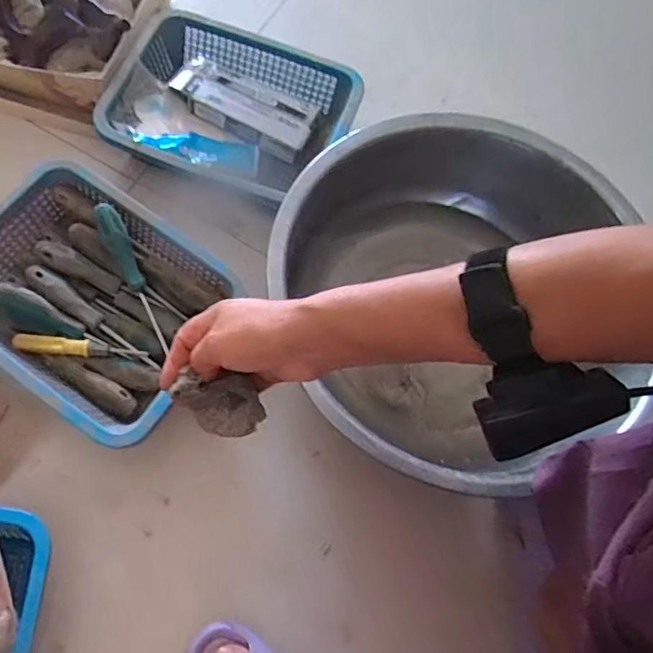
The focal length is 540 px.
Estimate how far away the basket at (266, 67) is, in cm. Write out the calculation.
Edge pixels: (125, 60), (347, 134)
Real size ≈ 30.8 cm
Size in pixels = √((347 − 125)² + (134 − 60)²) = 234 px
Depth = focal length × real size / size in pixels = 540 × 30.8 / 234 = 71.1 cm
